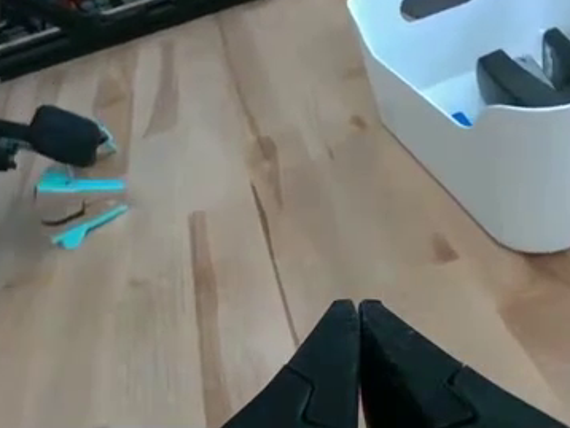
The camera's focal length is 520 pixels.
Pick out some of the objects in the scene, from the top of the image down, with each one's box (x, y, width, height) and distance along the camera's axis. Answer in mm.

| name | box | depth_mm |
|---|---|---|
| turquoise plastic clip | [37, 169, 89, 24] | 387 |
| turquoise plastic clip | [51, 205, 78, 45] | 340 |

